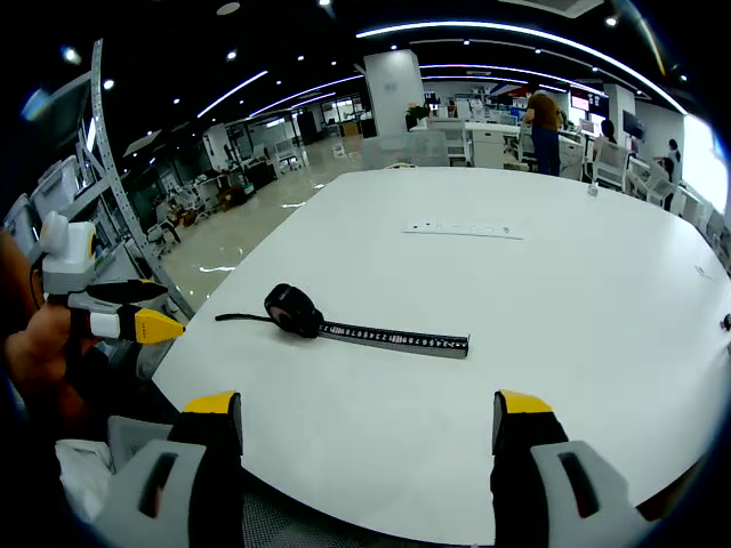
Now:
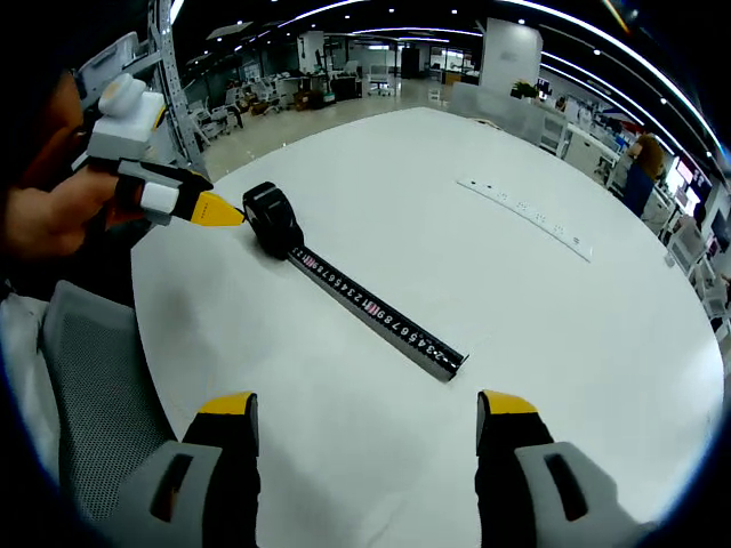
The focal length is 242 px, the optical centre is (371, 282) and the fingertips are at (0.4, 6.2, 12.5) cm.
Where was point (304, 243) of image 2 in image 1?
[324, 319]
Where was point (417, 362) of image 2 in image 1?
[440, 355]
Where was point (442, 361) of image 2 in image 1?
[456, 346]
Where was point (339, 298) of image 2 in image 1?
[371, 343]
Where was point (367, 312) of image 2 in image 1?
[395, 342]
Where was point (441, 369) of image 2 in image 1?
[458, 351]
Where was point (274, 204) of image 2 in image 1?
[296, 299]
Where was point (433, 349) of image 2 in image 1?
[447, 343]
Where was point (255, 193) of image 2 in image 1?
[277, 295]
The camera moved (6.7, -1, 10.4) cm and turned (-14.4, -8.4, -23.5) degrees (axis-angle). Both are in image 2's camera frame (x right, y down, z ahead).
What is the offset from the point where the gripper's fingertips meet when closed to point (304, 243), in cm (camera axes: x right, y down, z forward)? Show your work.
Match in image 1: (324, 319)
Lens distortion: small
Corrected for the turn = (324, 319) rotated by (14.4, 8.4, 23.5) degrees = (361, 245)
Disparity in x = 361 - 304 = 57 px
Pixels from centre = 361 - 371 = -10 px
Depth = (focal length · move right - pixels from centre · move ahead) / disparity = (242 · 6.7 - (-10) · 10.4) / 57 = (1621.4 - (-104)) / 57 = 1725.4 / 57 = 30.3 cm
Right of the camera ≈ -8.7 cm
Down from the camera ≈ -5.0 cm
Offset = (right, down, depth) - fingertips = (-8.7, -5.0, 30.3) - (0.4, 6.2, 12.5) = (-9.1, -11.2, 17.8) cm
Would closing now pinch that exact spot? no
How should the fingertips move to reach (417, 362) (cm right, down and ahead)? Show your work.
Match in image 1: (440, 355)
Lens distortion: too large to triangulate
Estimated depth ≈ 21.5 cm
Right of the camera ≈ 4.3 cm
Down from the camera ≈ 7.5 cm
Offset = (right, down, depth) - fingertips = (4.3, 7.5, 21.5) - (0.4, 6.2, 12.5) = (3.9, 1.3, 9.0) cm
Would closing now pinch that exact spot? no
